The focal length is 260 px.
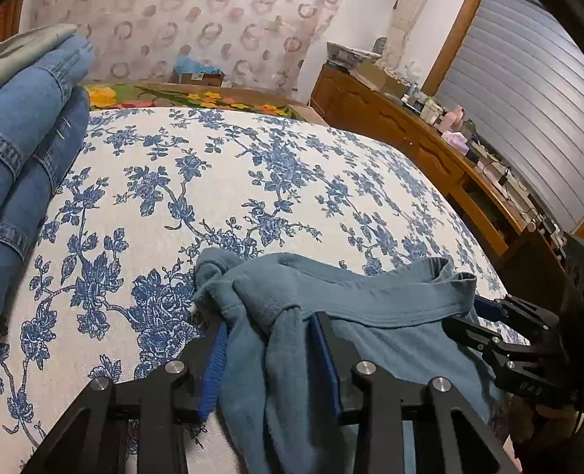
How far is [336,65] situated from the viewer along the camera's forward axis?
1.779m

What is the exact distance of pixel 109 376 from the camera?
8.2cm

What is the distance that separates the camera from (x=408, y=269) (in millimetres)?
195

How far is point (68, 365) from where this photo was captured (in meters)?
0.075

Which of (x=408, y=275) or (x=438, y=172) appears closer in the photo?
(x=408, y=275)

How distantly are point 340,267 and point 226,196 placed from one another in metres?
0.099

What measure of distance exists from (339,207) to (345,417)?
19.5 cm

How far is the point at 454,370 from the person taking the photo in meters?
0.144

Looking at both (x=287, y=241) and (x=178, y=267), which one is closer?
(x=178, y=267)

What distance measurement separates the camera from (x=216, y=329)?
0.318ft

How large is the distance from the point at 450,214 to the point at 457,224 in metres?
0.019

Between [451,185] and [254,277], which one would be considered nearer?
[254,277]

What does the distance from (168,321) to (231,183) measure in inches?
4.90

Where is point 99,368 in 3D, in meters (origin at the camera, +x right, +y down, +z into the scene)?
(-0.088, 0.059, 0.082)

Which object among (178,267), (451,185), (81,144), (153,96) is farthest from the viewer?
(451,185)

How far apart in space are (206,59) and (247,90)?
0.661 metres

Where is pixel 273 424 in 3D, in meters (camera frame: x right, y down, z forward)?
(-0.006, 0.080, 0.089)

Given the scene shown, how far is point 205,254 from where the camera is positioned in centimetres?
14.4

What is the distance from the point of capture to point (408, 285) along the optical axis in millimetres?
179

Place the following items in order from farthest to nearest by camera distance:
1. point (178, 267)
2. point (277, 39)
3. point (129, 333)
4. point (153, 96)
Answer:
point (277, 39) → point (153, 96) → point (178, 267) → point (129, 333)

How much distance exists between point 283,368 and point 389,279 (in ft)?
0.370

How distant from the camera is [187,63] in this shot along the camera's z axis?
1.399 meters

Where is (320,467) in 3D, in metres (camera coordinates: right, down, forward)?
(0.015, 0.096, 0.076)
